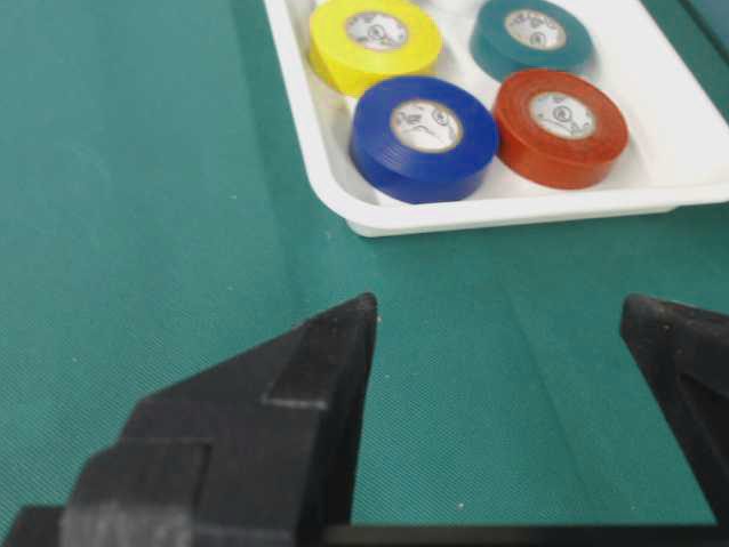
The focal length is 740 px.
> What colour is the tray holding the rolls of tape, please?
White
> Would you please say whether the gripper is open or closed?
Open
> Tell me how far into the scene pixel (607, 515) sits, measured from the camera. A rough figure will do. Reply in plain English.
The depth is 29 cm.
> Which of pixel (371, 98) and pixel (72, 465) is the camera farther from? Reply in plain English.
Looks like pixel (371, 98).
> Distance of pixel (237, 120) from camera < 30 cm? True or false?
false
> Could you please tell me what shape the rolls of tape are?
Round, like short cylinders
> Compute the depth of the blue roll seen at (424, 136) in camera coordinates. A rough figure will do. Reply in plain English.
That's 37 cm.
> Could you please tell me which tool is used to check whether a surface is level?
A spirit level
